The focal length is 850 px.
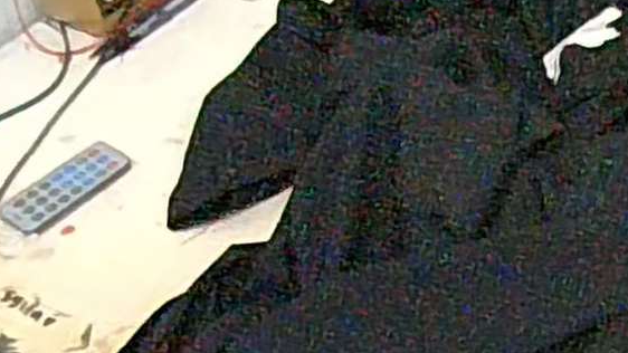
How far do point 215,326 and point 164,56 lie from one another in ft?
1.003

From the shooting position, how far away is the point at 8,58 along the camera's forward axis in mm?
767

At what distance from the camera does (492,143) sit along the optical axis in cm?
50.4

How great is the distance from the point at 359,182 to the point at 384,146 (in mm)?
30

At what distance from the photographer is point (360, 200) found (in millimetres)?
498

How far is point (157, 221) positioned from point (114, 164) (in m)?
0.070

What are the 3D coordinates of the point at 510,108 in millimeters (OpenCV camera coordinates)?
(123, -43, 525)

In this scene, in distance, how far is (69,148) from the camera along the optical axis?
26.78 inches

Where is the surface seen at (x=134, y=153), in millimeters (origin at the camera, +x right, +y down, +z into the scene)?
(-125, -17, 649)

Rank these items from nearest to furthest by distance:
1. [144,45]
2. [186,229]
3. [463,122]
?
[463,122], [186,229], [144,45]

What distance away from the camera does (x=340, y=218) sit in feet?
1.628

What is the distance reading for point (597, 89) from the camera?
513mm

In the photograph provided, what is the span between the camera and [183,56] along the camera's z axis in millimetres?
718

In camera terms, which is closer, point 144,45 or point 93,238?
point 93,238

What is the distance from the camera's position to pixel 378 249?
1.572 feet

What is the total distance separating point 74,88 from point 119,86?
0.039 meters

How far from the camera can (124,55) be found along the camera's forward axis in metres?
0.731

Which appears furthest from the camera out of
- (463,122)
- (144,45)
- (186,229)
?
(144,45)

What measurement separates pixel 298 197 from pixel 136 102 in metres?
0.224

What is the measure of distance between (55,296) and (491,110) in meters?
0.297

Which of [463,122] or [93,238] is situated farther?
[93,238]

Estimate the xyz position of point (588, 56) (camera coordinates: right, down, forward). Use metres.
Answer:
(0.178, -0.079, 0.534)

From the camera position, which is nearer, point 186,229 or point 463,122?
point 463,122
